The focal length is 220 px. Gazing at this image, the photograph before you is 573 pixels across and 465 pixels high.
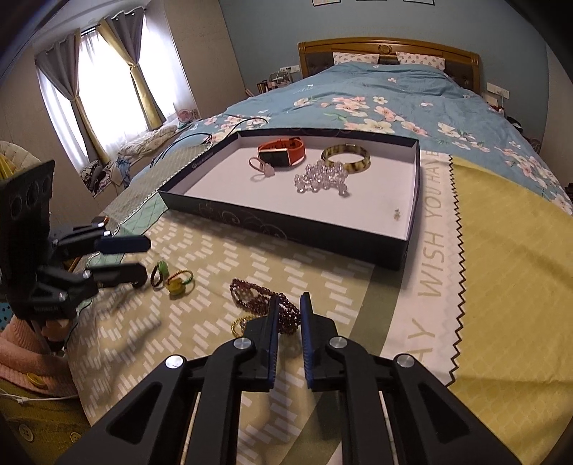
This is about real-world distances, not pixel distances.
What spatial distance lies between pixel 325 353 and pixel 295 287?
82mm

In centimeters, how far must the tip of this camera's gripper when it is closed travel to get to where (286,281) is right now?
3.5

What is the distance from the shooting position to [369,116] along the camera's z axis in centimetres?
52.7

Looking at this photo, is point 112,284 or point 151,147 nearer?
point 112,284

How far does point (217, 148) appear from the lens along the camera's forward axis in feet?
1.074

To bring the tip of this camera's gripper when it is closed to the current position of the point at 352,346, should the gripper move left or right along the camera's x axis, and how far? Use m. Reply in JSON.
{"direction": "right", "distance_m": 0.024}

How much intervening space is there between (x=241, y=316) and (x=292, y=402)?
7.1cm

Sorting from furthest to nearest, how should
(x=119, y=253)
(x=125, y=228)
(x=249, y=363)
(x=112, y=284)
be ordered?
1. (x=125, y=228)
2. (x=119, y=253)
3. (x=112, y=284)
4. (x=249, y=363)

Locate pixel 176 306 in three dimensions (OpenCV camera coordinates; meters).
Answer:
(-0.095, 0.050, 0.166)

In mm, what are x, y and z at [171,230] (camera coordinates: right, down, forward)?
(-142, -21, 241)

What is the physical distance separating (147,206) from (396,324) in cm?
37.0

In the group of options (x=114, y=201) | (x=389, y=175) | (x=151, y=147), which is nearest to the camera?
(x=389, y=175)

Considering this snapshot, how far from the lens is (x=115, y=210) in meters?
0.339

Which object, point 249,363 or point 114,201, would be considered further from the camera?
point 114,201

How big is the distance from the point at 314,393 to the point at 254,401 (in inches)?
1.44

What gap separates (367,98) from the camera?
667 mm

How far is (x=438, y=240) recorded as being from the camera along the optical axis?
0.509ft

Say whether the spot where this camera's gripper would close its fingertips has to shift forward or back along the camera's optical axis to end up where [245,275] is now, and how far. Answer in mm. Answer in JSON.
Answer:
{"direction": "forward", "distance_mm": 45}

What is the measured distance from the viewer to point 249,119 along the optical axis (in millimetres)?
896

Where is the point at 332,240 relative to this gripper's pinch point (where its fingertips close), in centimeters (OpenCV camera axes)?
(3.2, -4.1, 3.0)

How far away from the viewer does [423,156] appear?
235 millimetres

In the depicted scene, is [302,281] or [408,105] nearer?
[302,281]

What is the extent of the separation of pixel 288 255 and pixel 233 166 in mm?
205

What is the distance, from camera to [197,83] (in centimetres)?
181.1

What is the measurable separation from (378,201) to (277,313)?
15.4cm

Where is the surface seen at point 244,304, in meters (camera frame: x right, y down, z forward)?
(-0.031, 0.041, 0.154)

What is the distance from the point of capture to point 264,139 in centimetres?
33.5
